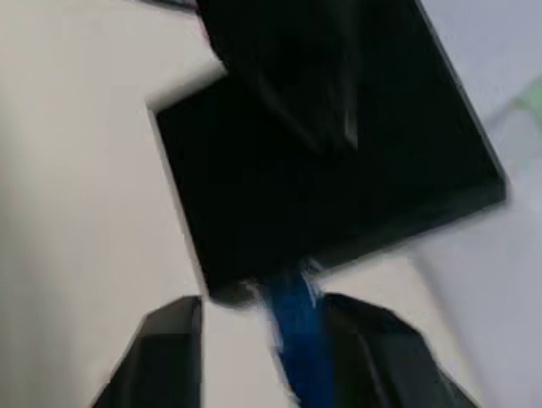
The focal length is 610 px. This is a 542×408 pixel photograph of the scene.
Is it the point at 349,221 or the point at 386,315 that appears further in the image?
the point at 349,221

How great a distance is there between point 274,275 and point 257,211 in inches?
0.56

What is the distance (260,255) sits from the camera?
0.420 feet

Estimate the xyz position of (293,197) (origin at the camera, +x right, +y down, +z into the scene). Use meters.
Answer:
(0.004, -0.001, 0.130)

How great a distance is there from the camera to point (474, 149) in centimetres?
12.5

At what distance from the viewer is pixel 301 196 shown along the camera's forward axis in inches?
5.10

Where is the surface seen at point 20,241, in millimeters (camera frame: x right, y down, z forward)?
(-97, 14, 228)

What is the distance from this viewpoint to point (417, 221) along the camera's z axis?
0.407 ft

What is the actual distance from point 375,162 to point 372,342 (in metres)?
0.06

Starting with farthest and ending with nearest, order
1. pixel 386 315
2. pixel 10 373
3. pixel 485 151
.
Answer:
1. pixel 10 373
2. pixel 485 151
3. pixel 386 315

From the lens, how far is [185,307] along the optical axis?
0.09 m

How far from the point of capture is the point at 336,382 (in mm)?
86

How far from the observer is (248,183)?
13.3cm

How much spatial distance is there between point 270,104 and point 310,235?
0.099 ft

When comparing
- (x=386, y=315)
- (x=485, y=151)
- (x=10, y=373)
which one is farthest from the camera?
(x=10, y=373)

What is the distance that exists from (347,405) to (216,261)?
5.7 cm

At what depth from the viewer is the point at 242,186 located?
0.438 ft

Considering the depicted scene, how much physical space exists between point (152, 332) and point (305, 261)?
51mm

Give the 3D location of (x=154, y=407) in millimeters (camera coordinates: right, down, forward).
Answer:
(-13, 23, 67)

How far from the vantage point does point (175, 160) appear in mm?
140

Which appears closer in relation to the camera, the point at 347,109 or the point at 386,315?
the point at 386,315

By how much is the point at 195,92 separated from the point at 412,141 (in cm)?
4.9

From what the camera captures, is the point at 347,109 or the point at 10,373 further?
the point at 10,373
